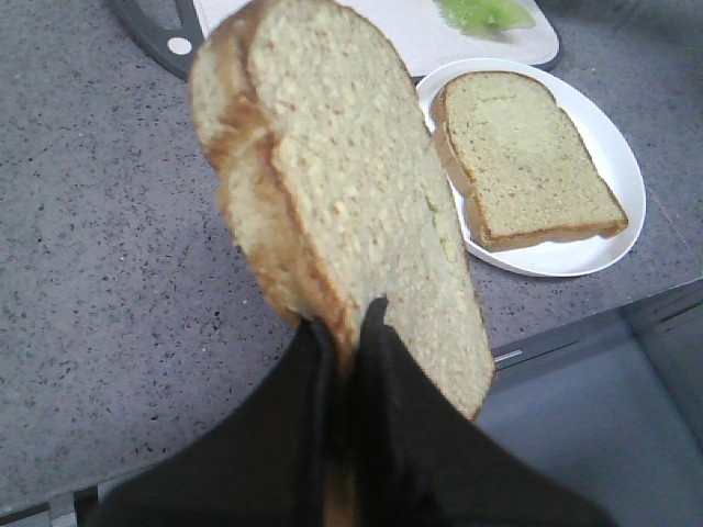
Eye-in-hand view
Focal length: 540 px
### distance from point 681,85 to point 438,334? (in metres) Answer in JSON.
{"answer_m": 0.468}

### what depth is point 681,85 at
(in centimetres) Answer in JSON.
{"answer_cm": 49.7}

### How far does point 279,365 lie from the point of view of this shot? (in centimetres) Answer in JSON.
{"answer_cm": 10.0}

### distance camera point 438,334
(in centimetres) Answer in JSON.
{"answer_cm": 16.0}

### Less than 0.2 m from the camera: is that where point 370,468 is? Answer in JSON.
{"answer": true}

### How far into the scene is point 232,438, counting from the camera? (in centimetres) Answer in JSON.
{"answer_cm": 7.2}

